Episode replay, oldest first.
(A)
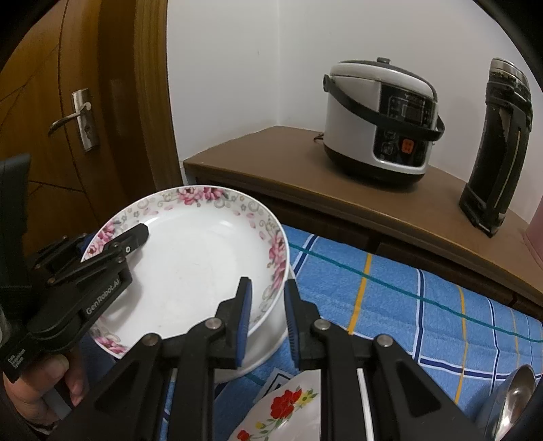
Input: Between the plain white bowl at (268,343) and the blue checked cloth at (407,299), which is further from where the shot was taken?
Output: blue checked cloth
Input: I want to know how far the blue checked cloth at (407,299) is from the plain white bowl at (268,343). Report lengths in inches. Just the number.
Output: 6.6
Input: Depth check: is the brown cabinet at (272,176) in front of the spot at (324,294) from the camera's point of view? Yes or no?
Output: no
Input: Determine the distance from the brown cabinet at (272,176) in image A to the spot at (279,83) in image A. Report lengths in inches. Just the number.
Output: 18.2
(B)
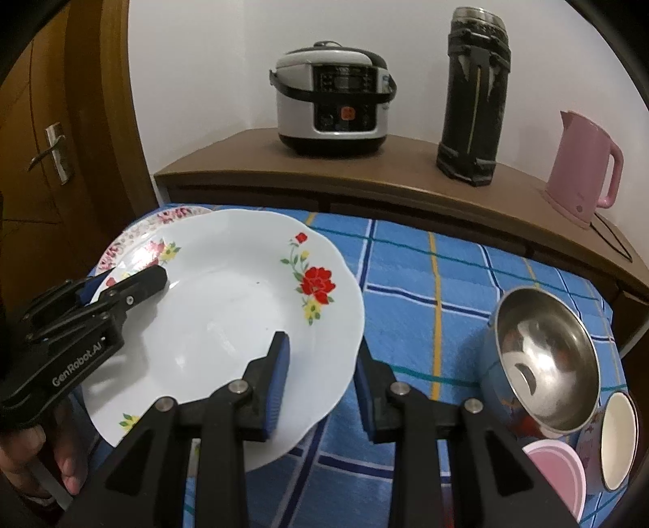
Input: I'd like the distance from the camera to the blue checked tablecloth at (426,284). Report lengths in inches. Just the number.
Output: 9.3
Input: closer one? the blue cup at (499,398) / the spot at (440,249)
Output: blue cup at (499,398)
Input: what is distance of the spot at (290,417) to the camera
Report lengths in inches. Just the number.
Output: 3.5
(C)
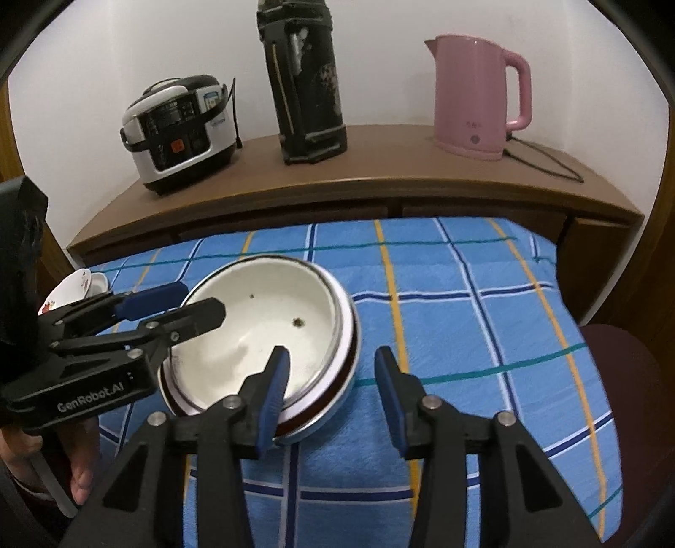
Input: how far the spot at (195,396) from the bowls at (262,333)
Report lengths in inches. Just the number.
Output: 2.6
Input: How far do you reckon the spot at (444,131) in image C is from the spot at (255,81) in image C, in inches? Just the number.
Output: 19.5
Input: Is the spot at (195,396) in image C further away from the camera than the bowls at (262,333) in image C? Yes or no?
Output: no
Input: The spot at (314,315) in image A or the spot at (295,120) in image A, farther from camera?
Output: spot at (295,120) in image A
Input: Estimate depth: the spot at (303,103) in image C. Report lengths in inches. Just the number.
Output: 11.8
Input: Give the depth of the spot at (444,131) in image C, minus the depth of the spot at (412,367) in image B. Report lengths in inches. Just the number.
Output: 7.6
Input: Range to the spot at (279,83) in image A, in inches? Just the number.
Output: 21.7
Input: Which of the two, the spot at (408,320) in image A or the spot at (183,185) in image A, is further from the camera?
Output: spot at (183,185) in image A
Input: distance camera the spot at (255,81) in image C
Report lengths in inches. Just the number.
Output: 19.5
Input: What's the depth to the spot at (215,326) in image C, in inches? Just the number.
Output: 5.6
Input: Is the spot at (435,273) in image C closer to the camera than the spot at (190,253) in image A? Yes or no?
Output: no
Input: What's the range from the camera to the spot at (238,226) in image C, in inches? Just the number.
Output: 13.9
